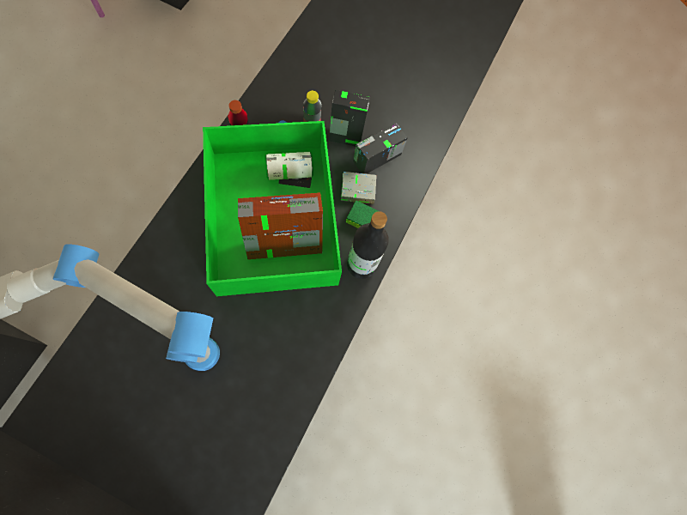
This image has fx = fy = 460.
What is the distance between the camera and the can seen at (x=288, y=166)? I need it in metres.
1.17 m.
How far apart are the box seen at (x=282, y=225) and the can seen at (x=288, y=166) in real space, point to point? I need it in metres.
0.21 m.
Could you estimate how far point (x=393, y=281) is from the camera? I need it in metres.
1.88 m.
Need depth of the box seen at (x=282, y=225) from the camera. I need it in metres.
1.04 m.
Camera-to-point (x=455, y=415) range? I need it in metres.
1.73 m.
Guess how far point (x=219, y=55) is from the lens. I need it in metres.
2.16 m.
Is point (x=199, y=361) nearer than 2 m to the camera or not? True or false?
True.
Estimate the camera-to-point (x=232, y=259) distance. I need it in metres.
1.15 m.
